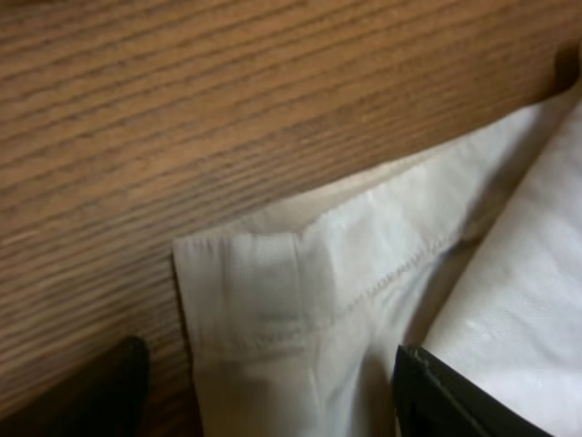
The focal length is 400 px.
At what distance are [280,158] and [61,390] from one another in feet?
0.304

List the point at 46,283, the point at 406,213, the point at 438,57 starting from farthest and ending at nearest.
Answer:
the point at 438,57
the point at 406,213
the point at 46,283

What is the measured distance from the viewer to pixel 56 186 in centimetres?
11.6

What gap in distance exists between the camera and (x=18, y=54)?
0.426 ft

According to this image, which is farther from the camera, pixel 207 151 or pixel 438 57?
pixel 438 57

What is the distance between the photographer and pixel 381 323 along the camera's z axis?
11.6 centimetres

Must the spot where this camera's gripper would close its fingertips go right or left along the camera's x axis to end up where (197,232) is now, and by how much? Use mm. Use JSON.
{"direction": "left", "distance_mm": 24}

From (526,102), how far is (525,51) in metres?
0.028

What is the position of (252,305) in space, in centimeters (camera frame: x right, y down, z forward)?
(-1.1, 2.5, 11.3)

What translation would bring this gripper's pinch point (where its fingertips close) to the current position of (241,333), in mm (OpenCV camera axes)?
(-9, -2, 15)

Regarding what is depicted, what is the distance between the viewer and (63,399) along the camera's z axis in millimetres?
63

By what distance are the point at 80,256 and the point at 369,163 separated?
0.320 feet

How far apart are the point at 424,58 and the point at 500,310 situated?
103 mm

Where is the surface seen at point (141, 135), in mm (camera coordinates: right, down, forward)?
(-49, -27, 128)

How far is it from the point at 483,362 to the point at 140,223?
0.107 m

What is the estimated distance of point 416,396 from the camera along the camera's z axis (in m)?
0.084

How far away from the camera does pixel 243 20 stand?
15.2 cm

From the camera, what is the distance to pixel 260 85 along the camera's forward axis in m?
0.143

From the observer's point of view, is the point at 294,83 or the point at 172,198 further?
the point at 294,83

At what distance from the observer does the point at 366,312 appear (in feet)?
0.380

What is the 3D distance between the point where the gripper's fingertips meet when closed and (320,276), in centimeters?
3.2

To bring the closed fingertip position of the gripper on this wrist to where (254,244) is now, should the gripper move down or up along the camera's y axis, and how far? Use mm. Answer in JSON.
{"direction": "up", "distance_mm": 26}

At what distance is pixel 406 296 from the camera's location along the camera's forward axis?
0.121 m

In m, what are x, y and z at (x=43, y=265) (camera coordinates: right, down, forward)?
(-0.070, 0.013, 0.108)

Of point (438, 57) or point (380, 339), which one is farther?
point (438, 57)

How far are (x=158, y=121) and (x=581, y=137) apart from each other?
140 millimetres

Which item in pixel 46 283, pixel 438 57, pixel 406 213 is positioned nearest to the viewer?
pixel 46 283
